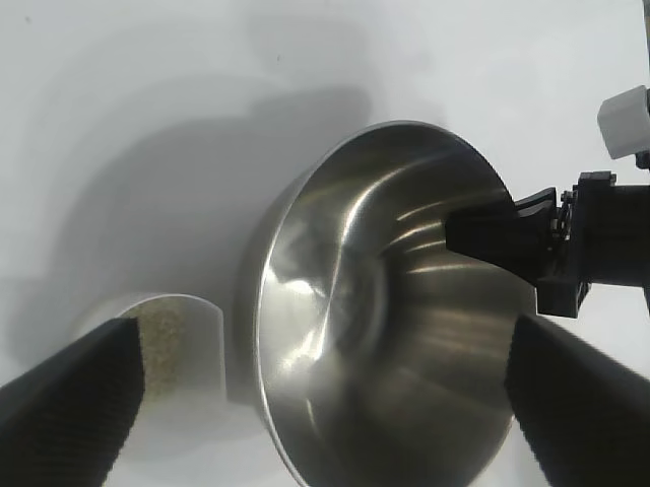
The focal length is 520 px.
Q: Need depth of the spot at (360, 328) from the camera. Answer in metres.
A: 0.374 metres
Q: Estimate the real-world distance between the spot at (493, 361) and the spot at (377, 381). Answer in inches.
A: 3.1 inches
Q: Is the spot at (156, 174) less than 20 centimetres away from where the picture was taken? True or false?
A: false
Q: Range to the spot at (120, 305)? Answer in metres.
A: 0.309 metres
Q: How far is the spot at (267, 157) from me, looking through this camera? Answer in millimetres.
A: 355 millimetres
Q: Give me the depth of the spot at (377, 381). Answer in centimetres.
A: 35.7 centimetres
